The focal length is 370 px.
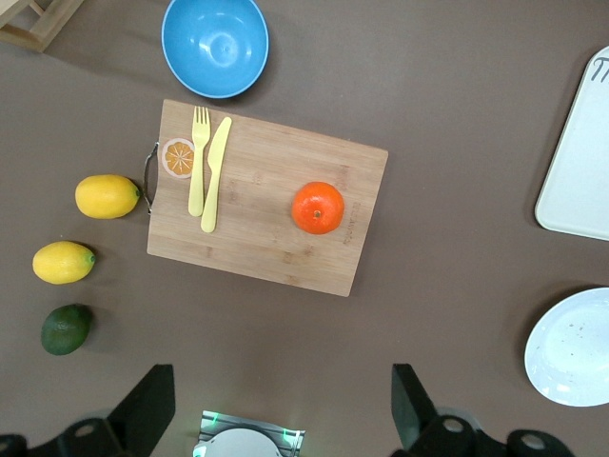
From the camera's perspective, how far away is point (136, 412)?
4.63 inches

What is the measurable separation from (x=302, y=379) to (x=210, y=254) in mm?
276

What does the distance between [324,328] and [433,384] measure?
0.223 meters

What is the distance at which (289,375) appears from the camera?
0.649 metres

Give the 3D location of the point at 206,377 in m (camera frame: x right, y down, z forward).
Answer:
(-0.180, 0.257, 0.651)

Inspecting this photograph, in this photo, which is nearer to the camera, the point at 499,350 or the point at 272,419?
the point at 499,350

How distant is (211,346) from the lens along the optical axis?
2.078 ft

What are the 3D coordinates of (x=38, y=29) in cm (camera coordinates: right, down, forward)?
(-36.0, -27.1, 49.1)

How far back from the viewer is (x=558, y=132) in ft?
1.749

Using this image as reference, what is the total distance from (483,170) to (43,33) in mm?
646

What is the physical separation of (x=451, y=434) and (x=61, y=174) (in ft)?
2.070

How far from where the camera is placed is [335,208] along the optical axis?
19.58 inches

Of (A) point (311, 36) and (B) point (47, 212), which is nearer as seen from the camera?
(A) point (311, 36)

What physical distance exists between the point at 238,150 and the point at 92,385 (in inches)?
19.77

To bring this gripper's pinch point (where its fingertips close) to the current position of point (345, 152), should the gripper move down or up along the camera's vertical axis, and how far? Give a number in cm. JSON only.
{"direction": "up", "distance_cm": 17.7}

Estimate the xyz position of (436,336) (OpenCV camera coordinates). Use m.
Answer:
(0.219, 0.177, 0.626)

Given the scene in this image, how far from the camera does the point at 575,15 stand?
492mm

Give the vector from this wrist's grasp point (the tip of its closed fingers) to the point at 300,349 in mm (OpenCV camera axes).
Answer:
(-2, 140, 470)

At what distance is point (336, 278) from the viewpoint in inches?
23.08

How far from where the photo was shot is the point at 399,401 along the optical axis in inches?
5.39

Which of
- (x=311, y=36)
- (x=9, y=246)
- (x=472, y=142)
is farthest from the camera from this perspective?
(x=9, y=246)

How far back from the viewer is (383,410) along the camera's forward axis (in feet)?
2.192

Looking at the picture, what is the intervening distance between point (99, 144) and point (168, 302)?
0.268 meters

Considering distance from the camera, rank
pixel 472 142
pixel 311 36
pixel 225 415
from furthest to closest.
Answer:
pixel 225 415
pixel 472 142
pixel 311 36

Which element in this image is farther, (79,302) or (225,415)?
(225,415)

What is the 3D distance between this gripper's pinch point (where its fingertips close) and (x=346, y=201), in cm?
40.8

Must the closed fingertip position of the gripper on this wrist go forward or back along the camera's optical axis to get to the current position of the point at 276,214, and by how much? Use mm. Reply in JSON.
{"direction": "forward", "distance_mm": 395}
